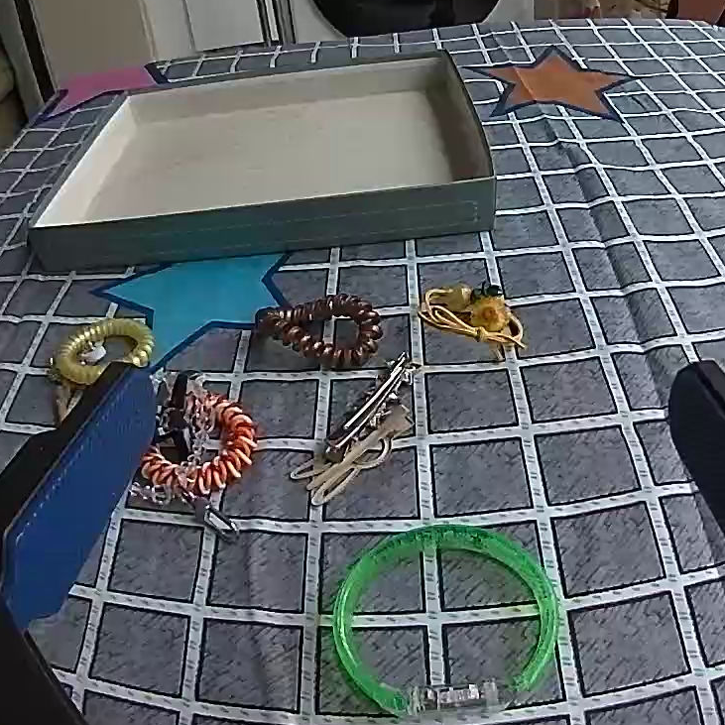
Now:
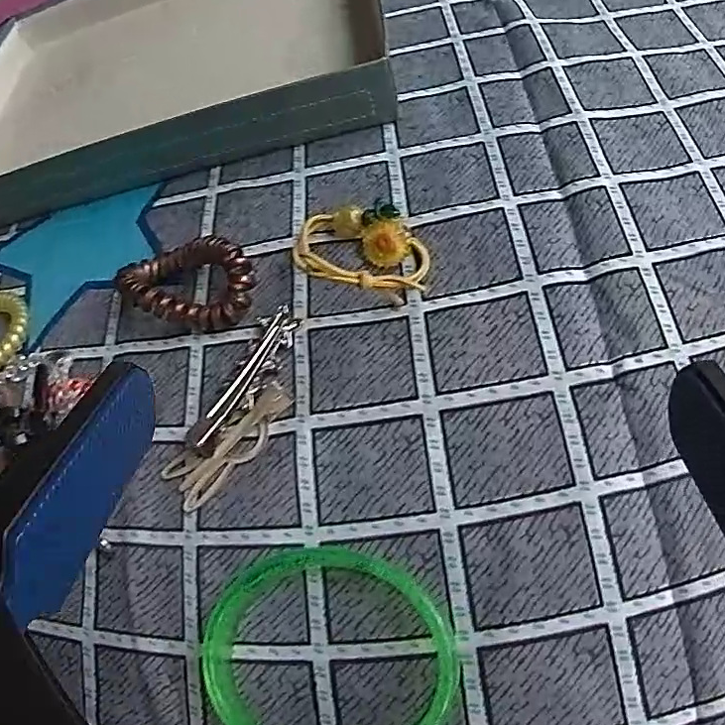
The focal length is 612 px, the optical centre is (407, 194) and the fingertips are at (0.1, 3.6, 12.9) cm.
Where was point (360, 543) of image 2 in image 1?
[470, 531]
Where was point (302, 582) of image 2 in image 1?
[419, 562]
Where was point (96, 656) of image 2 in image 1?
[205, 629]
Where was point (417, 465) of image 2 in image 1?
[517, 474]
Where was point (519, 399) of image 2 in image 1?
[595, 429]
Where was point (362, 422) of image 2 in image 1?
[472, 441]
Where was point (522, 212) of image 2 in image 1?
[593, 302]
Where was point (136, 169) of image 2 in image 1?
[260, 238]
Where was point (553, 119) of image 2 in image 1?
[615, 239]
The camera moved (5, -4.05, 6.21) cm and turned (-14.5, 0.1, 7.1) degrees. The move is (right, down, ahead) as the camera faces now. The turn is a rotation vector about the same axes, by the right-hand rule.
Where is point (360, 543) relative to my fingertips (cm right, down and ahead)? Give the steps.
In image 1: (470, 531)
Lens distortion: large, but it mostly cancels out here
With the camera's turn undone = (470, 531) rotated by (14.5, -0.1, -7.1) degrees = (491, 342)
Shift in y = 342 − 543 = -201 px
Pixels from centre = 342 − 194 = 148 px
Depth = (focal length × move down − pixels from centre × move ahead) / shift = (612 × (-4.05) − 148 × 6.21) / (-201) = (-2478.6 − 919.08) / (-201) = -3397.68 / (-201) = 16.9 cm
Right of the camera ≈ -1.5 cm
Down from the camera ≈ 10.9 cm
Offset = (right, down, depth) − fingertips = (-1.5, 10.9, 16.9) − (0.1, 3.6, 12.9) = (-1.6, 7.3, 4.0) cm
If I closed now, would that point be between the fingertips? no
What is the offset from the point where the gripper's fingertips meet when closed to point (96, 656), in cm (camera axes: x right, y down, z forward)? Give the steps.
In image 1: (205, 629)
Lens distortion: too large to triangulate
Estimated depth ≈ 14.3 cm
Right of the camera ≈ -10.6 cm
Down from the camera ≈ 15.7 cm
Offset = (right, down, depth) − fingertips = (-10.6, 15.7, 14.3) − (0.1, 3.6, 12.9) = (-10.7, 12.1, 1.4) cm
If I closed now, would that point be between the fingertips? no
